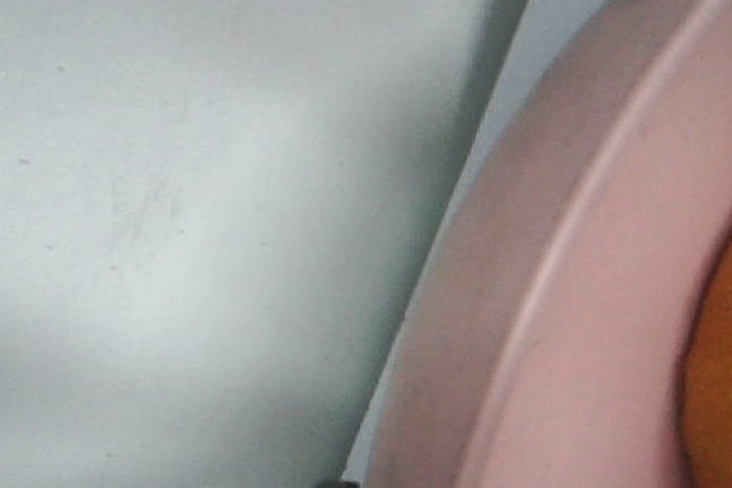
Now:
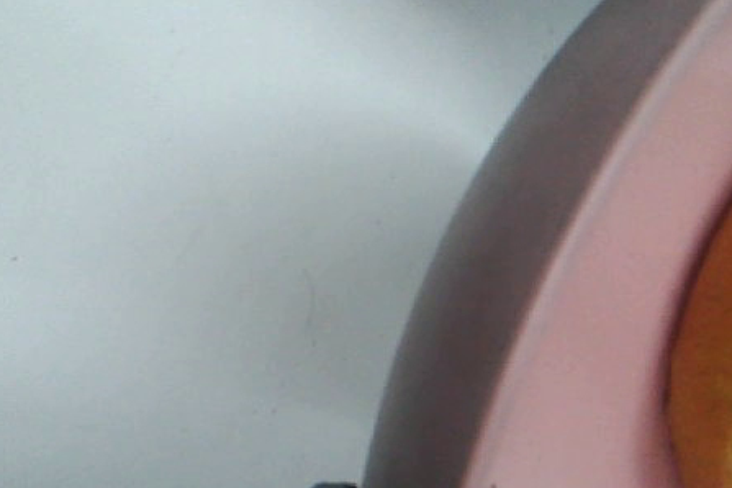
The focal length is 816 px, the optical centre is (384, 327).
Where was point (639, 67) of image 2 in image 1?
moved
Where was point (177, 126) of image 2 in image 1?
out of view
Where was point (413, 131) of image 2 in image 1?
out of view
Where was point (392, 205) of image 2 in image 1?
out of view
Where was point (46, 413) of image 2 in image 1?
out of view
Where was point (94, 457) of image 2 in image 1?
out of view
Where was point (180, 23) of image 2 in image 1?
out of view
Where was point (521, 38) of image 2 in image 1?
out of view
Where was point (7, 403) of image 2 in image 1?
out of view
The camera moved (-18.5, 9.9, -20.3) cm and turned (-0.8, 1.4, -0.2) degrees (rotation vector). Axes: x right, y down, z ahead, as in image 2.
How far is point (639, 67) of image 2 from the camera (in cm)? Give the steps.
In image 1: it moved, so can't triangulate
Depth by eye ≈ 8.4 cm
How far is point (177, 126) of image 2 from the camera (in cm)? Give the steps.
In image 1: out of view, so can't triangulate
Depth by eye ≈ 23.8 cm
